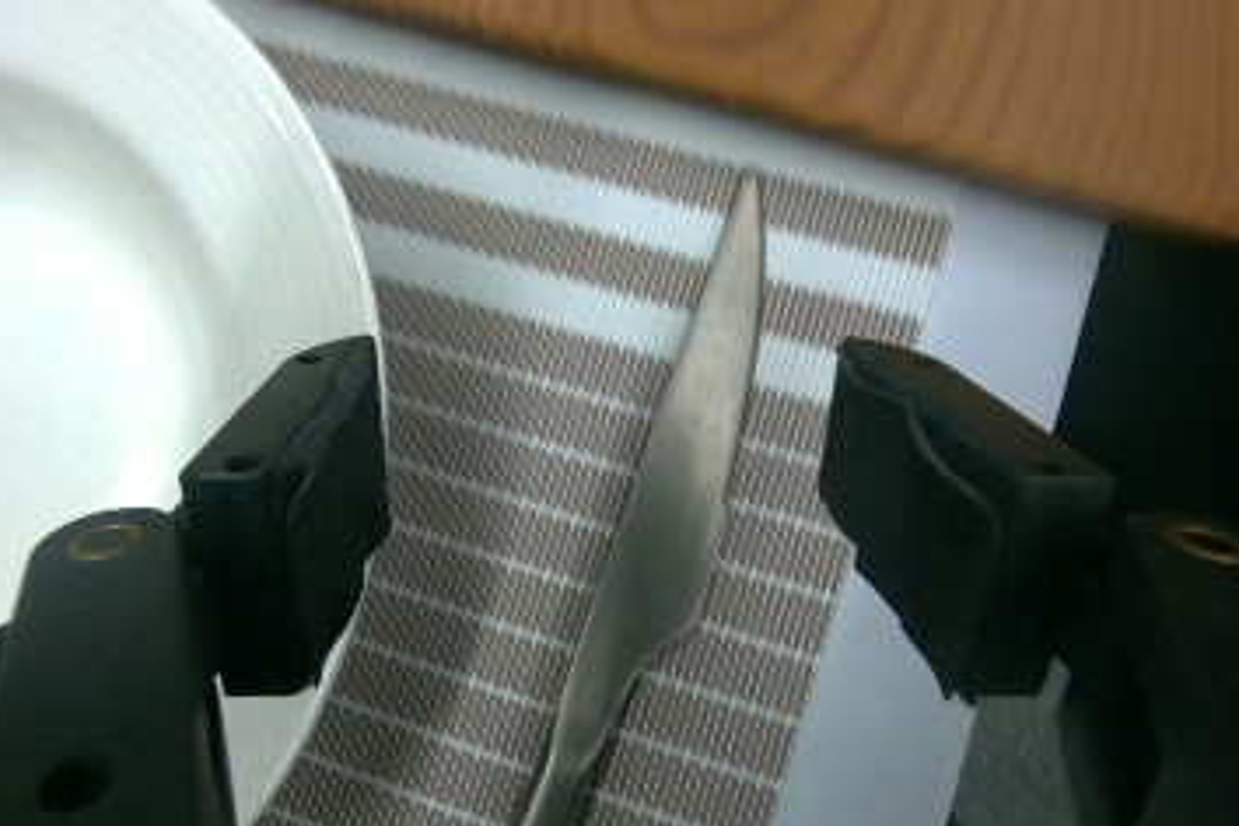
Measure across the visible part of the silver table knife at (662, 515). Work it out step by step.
Physical size ~ 2.0 cm
Opposite edges: (626, 504), (719, 534)
Size in pixels = sqrt((719 - 626)**2 + (534 - 504)**2) = 98 px
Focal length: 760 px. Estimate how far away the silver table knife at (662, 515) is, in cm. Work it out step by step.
Distance = focal length * physical size / size in pixels = 760 * 2.0 / 98 = 15.5 cm
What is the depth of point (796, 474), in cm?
15.7
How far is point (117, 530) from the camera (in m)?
0.073
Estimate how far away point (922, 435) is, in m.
0.086
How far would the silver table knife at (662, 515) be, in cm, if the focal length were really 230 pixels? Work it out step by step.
Distance = focal length * physical size / size in pixels = 230 * 2.0 / 98 = 4.7 cm
